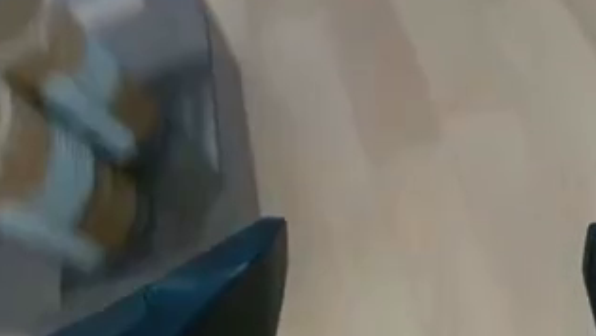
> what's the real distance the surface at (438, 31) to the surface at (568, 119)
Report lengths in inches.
Around 3.8 inches
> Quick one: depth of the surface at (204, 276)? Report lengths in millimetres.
Around 83 millimetres
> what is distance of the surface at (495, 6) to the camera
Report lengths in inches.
Around 13.9 inches
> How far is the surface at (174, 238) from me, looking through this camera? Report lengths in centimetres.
Around 33.4 centimetres
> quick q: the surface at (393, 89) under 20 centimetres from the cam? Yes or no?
No
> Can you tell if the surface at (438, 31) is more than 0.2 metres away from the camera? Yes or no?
Yes
